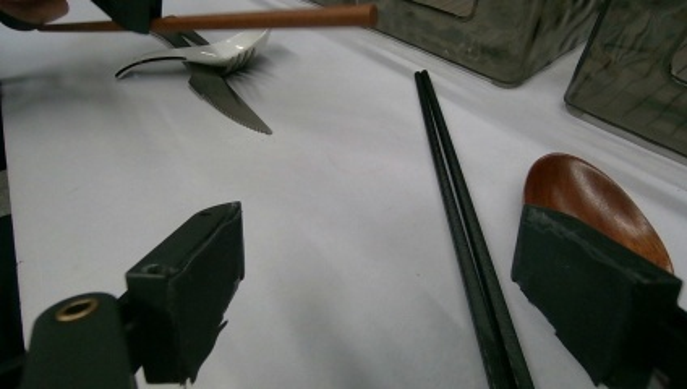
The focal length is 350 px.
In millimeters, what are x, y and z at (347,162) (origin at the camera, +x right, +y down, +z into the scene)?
(3, -17, 183)

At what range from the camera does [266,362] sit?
0.122m

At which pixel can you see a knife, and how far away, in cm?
[230, 104], 23.2 cm

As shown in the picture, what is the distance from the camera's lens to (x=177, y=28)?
0.172m

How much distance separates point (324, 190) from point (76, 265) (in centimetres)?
11.9

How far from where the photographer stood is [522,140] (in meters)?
0.178

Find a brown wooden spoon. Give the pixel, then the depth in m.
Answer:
(595,198), 0.129 m

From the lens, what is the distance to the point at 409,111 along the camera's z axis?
0.672ft

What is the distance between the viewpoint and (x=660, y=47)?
5.60 inches

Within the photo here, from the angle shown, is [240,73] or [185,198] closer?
[185,198]

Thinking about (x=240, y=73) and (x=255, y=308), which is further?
(x=240, y=73)

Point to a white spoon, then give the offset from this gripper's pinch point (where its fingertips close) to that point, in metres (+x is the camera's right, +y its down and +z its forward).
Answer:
(219, 51), offset (-0.099, -0.115, 0.144)

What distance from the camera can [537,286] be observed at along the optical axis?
0.085 metres

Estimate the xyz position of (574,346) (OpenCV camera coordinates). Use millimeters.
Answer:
(49, 32, 73)

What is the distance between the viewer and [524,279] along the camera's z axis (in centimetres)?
9.1

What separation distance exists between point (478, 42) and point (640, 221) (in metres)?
0.131

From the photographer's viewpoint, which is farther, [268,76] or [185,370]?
[268,76]

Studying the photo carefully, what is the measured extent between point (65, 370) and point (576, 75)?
0.218m

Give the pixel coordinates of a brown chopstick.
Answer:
(268,18)

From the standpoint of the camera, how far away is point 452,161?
0.559 ft

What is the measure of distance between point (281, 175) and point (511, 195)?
0.111 metres
